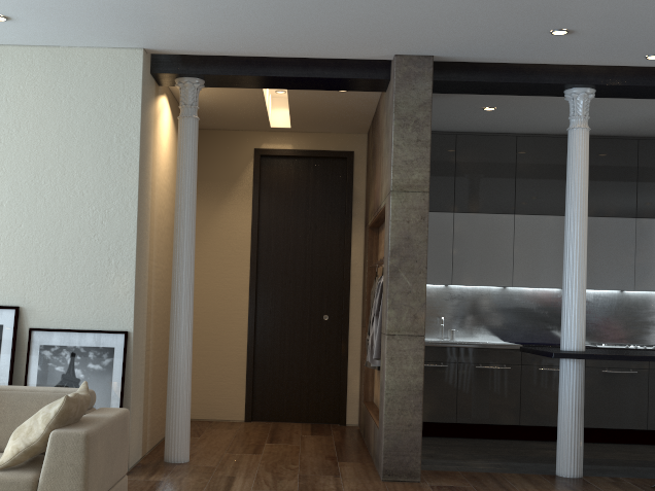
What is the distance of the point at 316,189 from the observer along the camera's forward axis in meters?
9.50

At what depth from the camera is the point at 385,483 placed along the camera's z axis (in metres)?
6.26

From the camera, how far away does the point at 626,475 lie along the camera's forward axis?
698 cm

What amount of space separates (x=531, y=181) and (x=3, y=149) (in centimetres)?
514

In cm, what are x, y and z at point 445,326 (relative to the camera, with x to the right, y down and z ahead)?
(122, 84, 947)

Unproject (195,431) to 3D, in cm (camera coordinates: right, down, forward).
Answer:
(-123, 174, 840)

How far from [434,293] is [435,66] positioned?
3.23m

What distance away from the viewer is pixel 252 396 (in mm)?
9339

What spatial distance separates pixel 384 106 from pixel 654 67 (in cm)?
200

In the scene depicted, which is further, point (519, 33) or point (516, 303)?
point (516, 303)

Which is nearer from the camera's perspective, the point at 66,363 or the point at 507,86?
the point at 66,363

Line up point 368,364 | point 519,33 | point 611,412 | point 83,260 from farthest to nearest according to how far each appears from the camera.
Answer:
point 611,412
point 368,364
point 83,260
point 519,33

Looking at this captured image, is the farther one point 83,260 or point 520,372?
point 520,372

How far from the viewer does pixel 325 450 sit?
760 cm

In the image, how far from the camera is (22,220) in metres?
6.40

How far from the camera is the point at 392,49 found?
6.42 metres

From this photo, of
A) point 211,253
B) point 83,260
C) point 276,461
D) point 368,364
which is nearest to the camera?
point 83,260

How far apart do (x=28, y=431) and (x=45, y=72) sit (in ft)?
10.3

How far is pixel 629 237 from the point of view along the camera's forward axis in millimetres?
9200

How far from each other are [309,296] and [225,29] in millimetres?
3942

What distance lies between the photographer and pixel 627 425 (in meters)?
8.65

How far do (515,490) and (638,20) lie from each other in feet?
10.2

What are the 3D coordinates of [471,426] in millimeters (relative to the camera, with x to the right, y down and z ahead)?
(1358, 1717, 8641)
